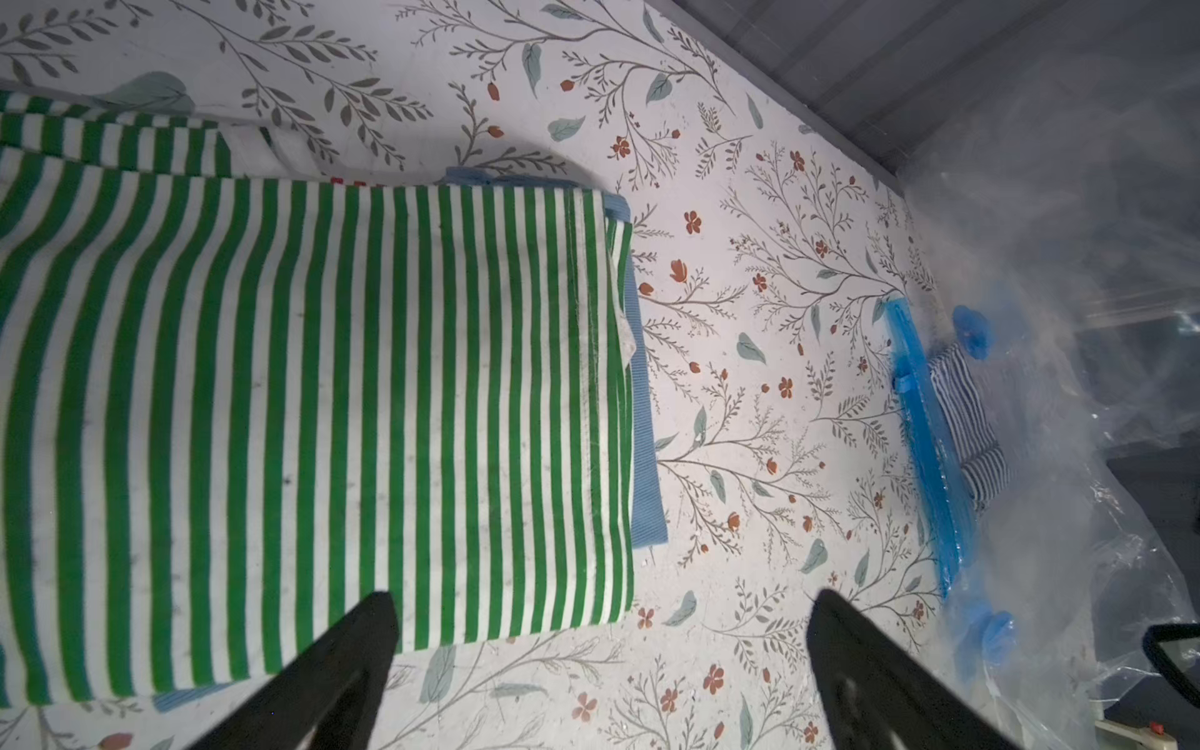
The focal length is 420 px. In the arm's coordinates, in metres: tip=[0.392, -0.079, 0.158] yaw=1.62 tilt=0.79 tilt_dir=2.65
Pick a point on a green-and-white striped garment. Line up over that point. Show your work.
Green-and-white striped garment: at (314, 381)
Going straight down, the gripper lands at: (497, 544)
Gap right in the image ~ -0.069 m
Gap up in the image ~ 0.058 m
Image right, in the arm's axes = (cos(yaw), sin(yaw)) = (cos(1.62), sin(1.62)) = (-0.049, 0.999)
Image up, in the arm's axes = (-sin(yaw), cos(yaw)) = (-0.999, -0.049)
Move = gap right * image right + gap up * image up = -0.069 * (-0.049, 0.999) + 0.058 * (-0.999, -0.049) = (-0.055, -0.072) m
Target = tip + move = (0.392, -0.079) + (-0.055, -0.072) = (0.337, -0.151) m
Length of the move = sqrt((-0.055)**2 + (-0.072)**2) = 0.091 m
Lined up to begin with (within 0.02 m)? 0.091 >= 0.02, so no
